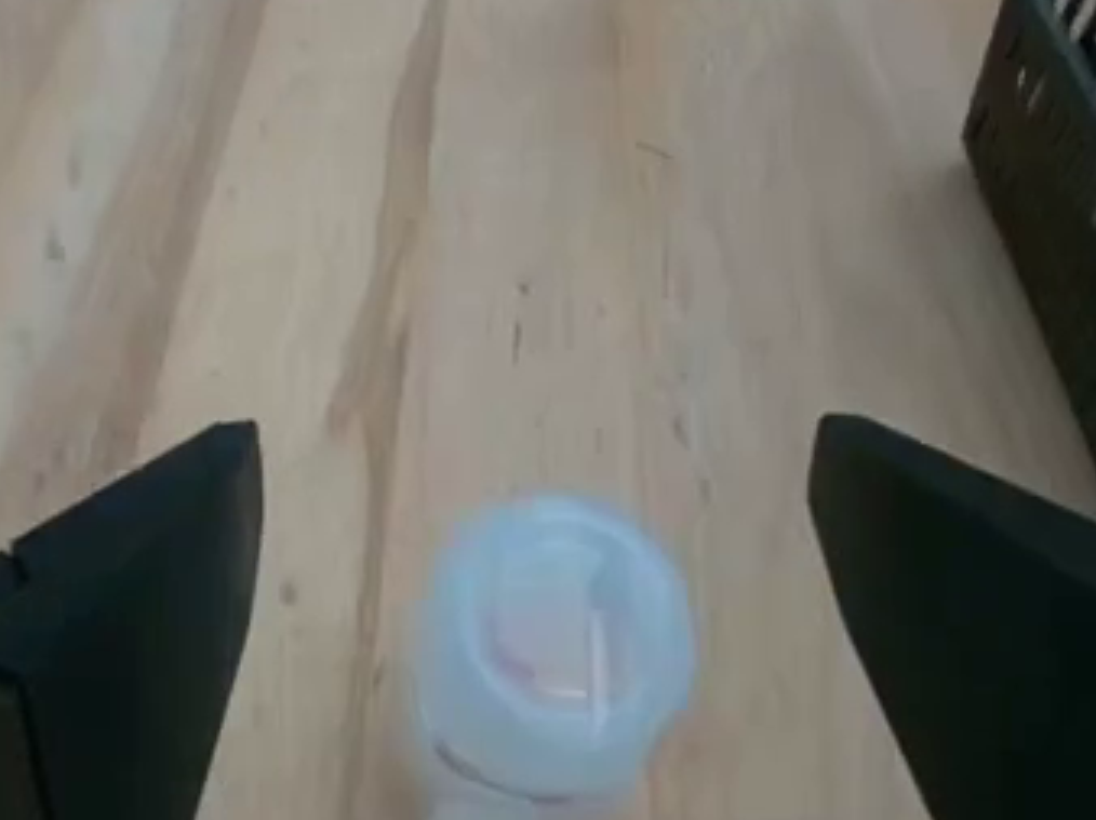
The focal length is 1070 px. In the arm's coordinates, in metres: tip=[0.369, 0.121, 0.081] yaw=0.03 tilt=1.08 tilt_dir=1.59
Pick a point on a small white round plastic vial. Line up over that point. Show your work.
Small white round plastic vial: pixel (552, 653)
Going straight down, the gripper lands at: (515, 569)
Offset right in the image ≈ 0.004 m
Offset up in the image ≈ -0.009 m
Image right, in the arm's axes = (cos(yaw), sin(yaw)) = (cos(0.03), sin(0.03)) = (1.000, 0.030)
Image up, in the arm's axes = (-sin(yaw), cos(yaw)) = (-0.030, 1.000)
Move = offset right × image right + offset up × image up = 0.004 × (1.000, 0.030) + (-0.009) × (-0.030, 1.000) = (0.004, -0.009) m
New position = tip + move = (0.369, 0.121) + (0.004, -0.009) = (0.373, 0.112) m
Distance to move = √(0.004² + (-0.009)²) = 0.010 m
Lined up before the move (within 0.02 m)? 0.010 < 0.02, so yes
